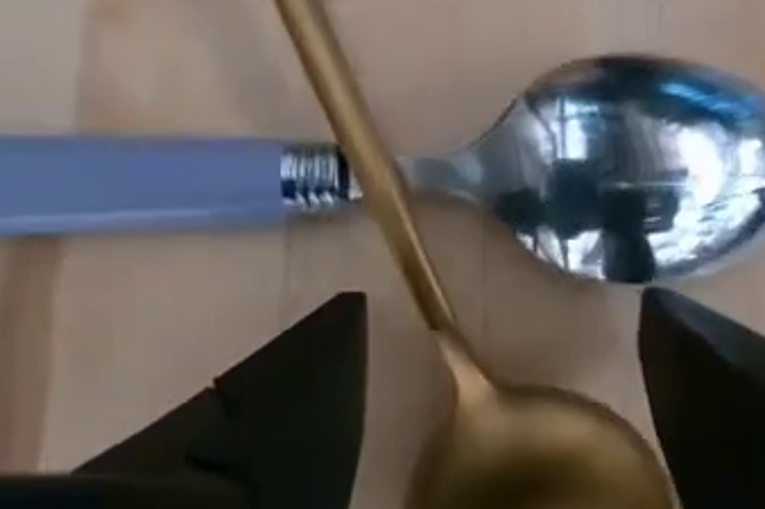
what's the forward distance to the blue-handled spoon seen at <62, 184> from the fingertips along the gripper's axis Something like 15 mm.
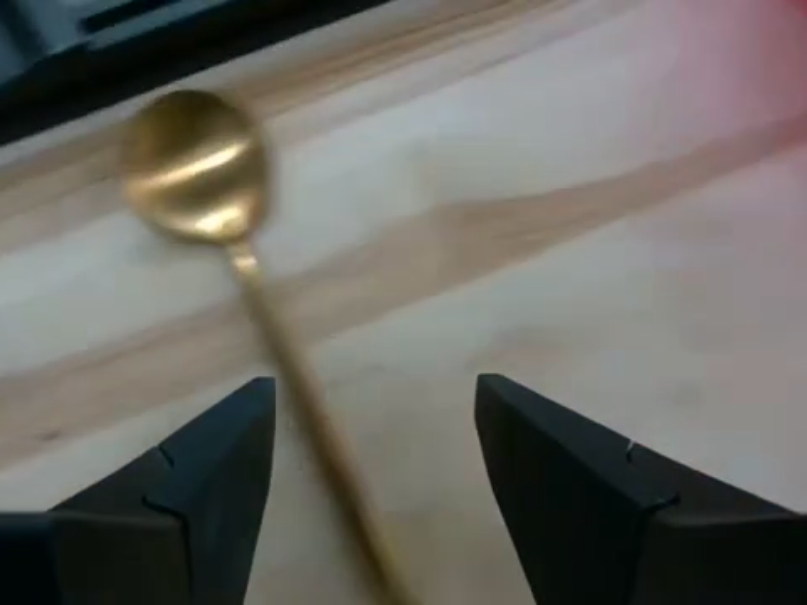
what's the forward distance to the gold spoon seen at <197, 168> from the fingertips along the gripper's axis Something like 51 mm.
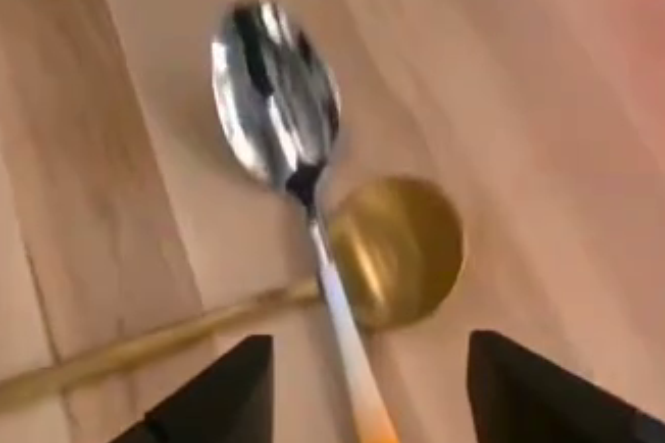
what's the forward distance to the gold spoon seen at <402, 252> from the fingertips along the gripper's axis Something like 72 mm.
